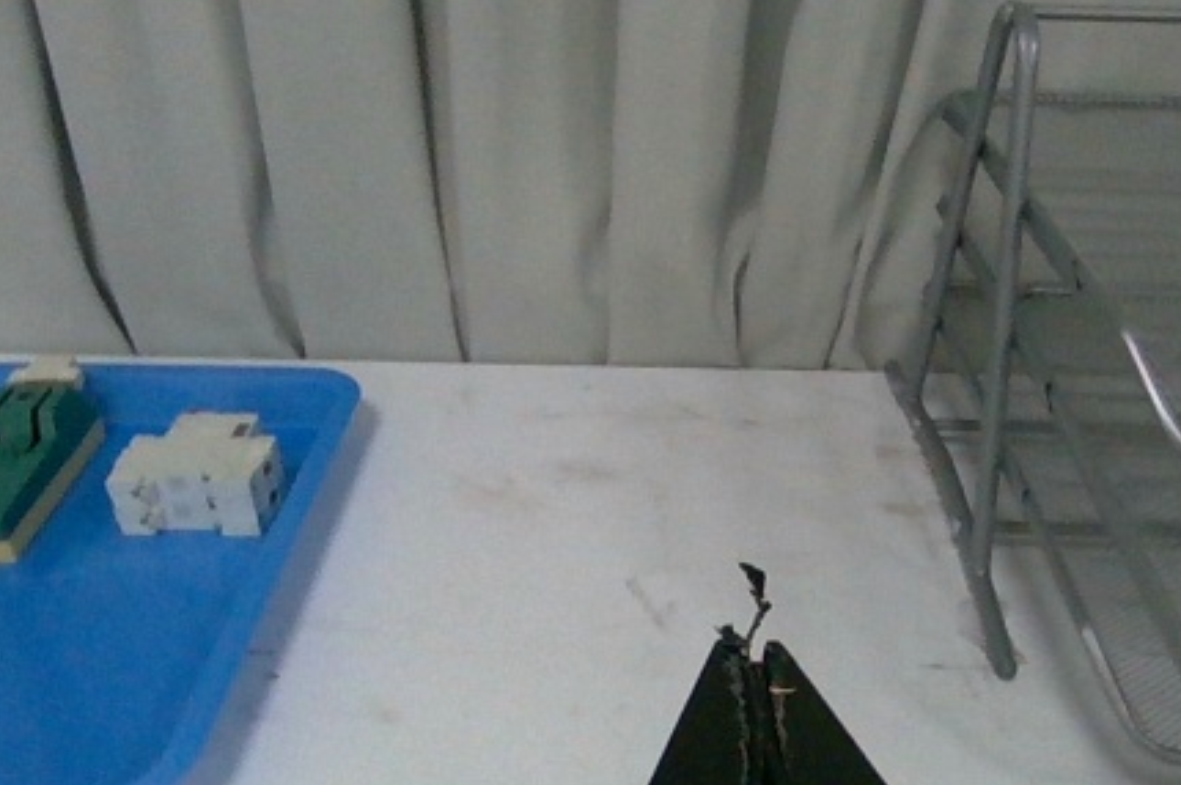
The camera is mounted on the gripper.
If a robot that mixes up left and right were told to grab the one on the left in this view, which of the white block near [196, 478] or the green-and-cream switch would it grab?
=> the white block
If this photo were rotated a full 360 degrees, would the green-and-cream switch end up to the right or left of the white block near [196, 478]?
=> left
